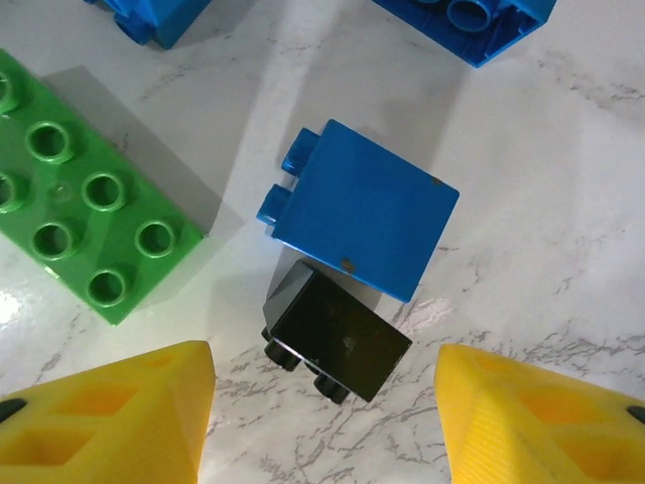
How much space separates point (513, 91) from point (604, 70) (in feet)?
0.129

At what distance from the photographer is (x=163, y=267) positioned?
97 millimetres

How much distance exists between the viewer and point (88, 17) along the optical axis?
11.0 cm

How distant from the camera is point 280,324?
0.097 metres

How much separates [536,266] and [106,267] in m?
0.138

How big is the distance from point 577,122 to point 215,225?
0.134 m

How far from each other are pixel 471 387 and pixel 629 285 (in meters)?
0.118

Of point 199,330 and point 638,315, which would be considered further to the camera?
point 638,315

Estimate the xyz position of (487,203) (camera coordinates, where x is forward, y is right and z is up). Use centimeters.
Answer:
(13.6, 5.8, 1.3)

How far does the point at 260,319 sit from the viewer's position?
0.402 feet

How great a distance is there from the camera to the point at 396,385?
5.20 inches

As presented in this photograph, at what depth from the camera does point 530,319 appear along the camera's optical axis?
0.464ft

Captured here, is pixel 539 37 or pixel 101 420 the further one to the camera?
pixel 539 37

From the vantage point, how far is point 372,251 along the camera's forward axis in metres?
0.096

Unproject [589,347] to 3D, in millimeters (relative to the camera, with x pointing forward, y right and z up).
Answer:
(147, 101, -40)

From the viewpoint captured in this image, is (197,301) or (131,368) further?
(197,301)

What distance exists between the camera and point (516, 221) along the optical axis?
0.456 feet
